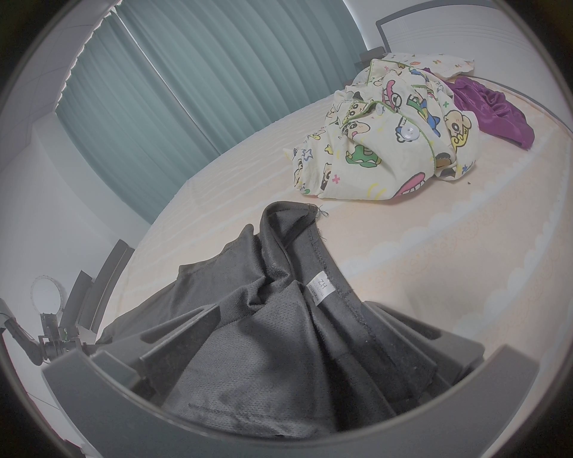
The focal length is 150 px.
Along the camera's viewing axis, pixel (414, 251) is 9.6 centimeters out.
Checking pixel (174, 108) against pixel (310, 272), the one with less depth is pixel (310, 272).
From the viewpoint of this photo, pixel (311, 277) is 12.2 centimeters away.
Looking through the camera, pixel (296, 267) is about 13.3 centimeters away.
